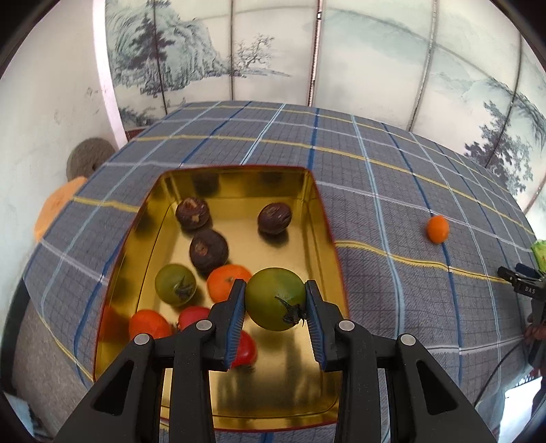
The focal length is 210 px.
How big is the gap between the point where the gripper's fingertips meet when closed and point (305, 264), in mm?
76

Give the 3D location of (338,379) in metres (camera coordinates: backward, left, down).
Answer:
(-0.117, -0.046, 0.106)

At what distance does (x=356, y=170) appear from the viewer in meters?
0.32

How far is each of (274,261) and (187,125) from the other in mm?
422

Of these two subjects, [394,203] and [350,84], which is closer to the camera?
[394,203]

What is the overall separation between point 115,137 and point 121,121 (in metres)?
0.16

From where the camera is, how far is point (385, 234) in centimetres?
23.0

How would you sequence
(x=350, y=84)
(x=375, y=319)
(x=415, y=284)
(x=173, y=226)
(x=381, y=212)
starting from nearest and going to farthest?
(x=375, y=319) → (x=415, y=284) → (x=173, y=226) → (x=381, y=212) → (x=350, y=84)

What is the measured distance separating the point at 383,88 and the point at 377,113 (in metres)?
0.13

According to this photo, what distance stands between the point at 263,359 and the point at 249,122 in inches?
17.95

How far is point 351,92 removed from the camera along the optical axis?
720mm

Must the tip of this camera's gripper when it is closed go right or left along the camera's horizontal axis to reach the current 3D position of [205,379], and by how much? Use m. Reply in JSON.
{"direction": "left", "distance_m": 0.020}

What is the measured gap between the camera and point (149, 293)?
16.9cm

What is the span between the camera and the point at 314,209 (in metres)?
0.21

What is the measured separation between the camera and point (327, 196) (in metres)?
0.27

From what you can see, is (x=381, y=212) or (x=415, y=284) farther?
(x=381, y=212)

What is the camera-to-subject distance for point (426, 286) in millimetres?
184

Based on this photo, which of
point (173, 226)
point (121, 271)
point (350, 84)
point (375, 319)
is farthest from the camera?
point (350, 84)

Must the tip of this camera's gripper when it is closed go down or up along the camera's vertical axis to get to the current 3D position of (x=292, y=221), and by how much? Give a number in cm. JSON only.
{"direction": "up", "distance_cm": 4.5}

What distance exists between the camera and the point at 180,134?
15.56 inches

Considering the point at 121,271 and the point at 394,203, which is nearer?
the point at 121,271

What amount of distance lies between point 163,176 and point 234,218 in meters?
0.10

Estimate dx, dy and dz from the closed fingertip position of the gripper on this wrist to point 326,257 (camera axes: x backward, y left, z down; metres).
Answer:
(-0.043, -0.045, -0.012)

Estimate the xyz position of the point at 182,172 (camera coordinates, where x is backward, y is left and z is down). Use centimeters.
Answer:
(-21.9, 10.5, -6.7)

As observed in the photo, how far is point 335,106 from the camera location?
79.1 centimetres

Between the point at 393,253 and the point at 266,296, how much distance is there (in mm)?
181

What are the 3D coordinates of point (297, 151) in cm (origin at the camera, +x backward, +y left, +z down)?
(-34.5, -4.2, -13.8)
